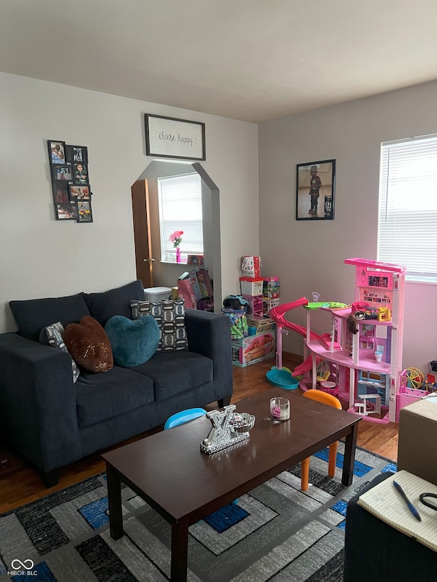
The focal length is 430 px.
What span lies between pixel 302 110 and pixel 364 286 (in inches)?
71.5

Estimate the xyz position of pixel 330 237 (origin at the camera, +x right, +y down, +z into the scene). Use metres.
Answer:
(1.03, -0.49, 3.99)

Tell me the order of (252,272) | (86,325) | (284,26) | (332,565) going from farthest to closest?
1. (252,272)
2. (86,325)
3. (284,26)
4. (332,565)

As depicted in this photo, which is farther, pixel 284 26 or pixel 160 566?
pixel 284 26

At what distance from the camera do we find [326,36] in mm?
2330

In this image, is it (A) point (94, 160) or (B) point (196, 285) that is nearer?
(A) point (94, 160)

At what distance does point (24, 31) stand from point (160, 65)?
0.81m

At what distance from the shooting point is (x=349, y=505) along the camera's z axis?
1.40 m

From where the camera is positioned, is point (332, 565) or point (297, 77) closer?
point (332, 565)

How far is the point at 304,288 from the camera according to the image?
428 cm

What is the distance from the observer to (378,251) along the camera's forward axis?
12.1 ft

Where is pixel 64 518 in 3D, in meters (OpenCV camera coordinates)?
(-0.75, 1.10, 2.10)

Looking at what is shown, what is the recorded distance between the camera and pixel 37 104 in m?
2.97

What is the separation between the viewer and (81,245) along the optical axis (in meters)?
3.30

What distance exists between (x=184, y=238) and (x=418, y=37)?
11.8 feet

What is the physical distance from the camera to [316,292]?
13.7ft

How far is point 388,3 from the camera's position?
6.51ft

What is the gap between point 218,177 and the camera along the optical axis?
418cm

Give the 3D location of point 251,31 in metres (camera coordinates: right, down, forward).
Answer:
(0.17, -1.34, 2.23)

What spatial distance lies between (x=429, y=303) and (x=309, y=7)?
7.61 ft

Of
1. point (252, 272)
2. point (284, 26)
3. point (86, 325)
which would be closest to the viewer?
point (284, 26)

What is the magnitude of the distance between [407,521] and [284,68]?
8.60ft

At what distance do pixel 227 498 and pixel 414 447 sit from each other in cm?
73
